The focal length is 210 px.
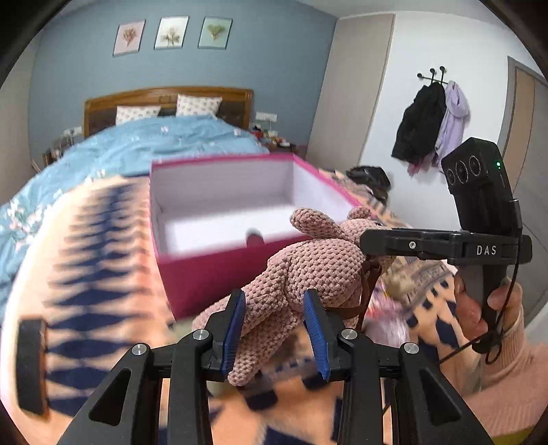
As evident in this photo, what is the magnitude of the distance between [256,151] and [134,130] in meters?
0.991

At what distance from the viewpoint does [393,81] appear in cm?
123.0

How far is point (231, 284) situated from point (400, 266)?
1.147 feet

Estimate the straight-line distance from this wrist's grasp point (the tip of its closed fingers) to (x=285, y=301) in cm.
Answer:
1.2

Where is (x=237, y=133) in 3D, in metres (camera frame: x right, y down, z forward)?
(-0.315, -0.885, 1.545)

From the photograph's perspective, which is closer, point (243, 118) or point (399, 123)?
point (399, 123)

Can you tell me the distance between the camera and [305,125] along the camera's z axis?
7.603 feet

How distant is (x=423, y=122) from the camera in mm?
998

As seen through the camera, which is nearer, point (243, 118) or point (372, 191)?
point (372, 191)

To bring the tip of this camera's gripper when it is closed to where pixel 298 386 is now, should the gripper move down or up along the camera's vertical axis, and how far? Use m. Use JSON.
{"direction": "down", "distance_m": 0.122}

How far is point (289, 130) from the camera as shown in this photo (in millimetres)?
2302

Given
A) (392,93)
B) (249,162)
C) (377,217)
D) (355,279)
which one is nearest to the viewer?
(355,279)

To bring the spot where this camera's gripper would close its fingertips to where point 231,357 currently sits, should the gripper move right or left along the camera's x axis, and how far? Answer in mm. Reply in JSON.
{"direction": "left", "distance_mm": 18}

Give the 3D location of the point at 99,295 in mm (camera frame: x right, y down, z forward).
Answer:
(-238, 73, 205)

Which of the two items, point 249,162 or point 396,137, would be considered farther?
point 396,137

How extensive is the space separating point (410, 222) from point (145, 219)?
1.770 m

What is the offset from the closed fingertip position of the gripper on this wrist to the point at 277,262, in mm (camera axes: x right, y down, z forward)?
(2, -21, 11)

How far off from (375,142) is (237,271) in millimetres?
1953

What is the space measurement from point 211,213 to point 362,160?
1873 millimetres

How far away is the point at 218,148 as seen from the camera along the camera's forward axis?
1213 millimetres

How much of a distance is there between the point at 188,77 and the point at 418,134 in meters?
2.078

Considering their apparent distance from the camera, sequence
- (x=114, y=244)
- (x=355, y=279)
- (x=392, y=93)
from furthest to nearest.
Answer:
(x=392, y=93)
(x=114, y=244)
(x=355, y=279)

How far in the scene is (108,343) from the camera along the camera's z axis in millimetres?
164

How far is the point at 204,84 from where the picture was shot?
158.9 centimetres

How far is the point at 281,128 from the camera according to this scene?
2.239 metres

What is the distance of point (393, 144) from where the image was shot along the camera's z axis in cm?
146.5

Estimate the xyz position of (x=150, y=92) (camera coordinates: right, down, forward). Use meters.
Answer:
(-1.190, -1.425, 1.366)
